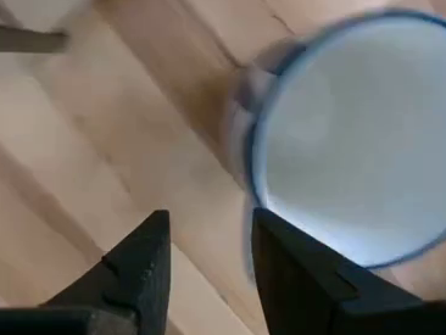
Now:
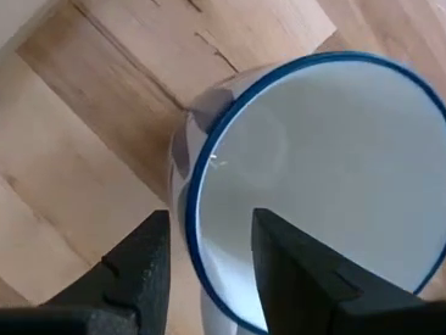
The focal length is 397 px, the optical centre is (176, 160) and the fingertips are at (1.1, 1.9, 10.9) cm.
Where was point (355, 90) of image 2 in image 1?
[407, 53]
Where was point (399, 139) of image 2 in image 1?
[444, 100]
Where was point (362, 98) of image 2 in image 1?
[415, 58]
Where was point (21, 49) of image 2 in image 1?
[95, 1]
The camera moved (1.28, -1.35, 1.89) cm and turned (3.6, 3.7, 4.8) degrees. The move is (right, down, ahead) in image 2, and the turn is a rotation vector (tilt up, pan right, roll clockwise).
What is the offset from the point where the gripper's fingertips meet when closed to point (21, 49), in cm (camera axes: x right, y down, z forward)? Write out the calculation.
Same point in image 1: (95, 1)
Lens distortion: small
Corrected for the turn = (95, 1) rotated by (-3.6, -3.7, -4.8) degrees = (58, 35)
Parallax in x = 58 - 21 = 37 px
Pixels from centre = 58 - 176 = -118 px
Depth = (focal length * move right - pixels from centre * move ahead) / parallax = (397 * 1.28 - (-118) * 1.89) / 37 = (508.16 - (-223.02)) / 37 = 731.18 / 37 = 19.8 cm
Right of the camera = (x - centre x) * depth / focal length = (21 - 176) * 19.8 / 397 = -7.7 cm
Down from the camera = (y - centre y) * depth / focal length = (49 - 160) * 19.8 / 397 = -5.5 cm
From the fingertips = (right, down, depth) - fingertips = (-7.7, -5.5, 19.8) - (1.1, 1.9, 10.9) = (-8.8, -7.4, 8.9) cm
Would the fingertips close on that exact spot? no
